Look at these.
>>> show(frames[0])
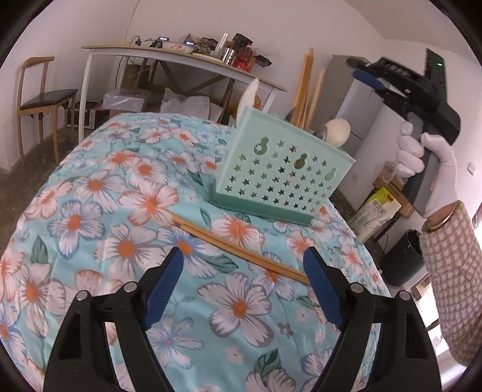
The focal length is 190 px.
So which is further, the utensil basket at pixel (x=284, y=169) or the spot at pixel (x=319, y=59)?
spot at pixel (x=319, y=59)
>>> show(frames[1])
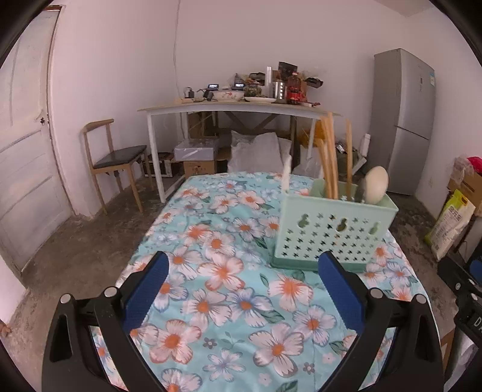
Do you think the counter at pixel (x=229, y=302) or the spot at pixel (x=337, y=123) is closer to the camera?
counter at pixel (x=229, y=302)
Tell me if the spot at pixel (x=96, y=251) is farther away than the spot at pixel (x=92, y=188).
No
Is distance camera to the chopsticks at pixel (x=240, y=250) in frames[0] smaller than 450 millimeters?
Yes
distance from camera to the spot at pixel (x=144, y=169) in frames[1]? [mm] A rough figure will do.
1646
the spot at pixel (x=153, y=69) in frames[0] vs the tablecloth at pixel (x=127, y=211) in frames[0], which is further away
spot at pixel (x=153, y=69) in frames[0]
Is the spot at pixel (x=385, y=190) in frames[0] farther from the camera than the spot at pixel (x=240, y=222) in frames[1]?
Yes
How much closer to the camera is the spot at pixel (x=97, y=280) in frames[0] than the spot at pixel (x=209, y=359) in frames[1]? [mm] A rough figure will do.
51
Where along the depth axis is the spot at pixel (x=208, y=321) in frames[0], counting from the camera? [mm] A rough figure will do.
126
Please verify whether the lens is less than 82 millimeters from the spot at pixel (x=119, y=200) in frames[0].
No
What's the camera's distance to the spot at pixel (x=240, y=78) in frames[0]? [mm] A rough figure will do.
777
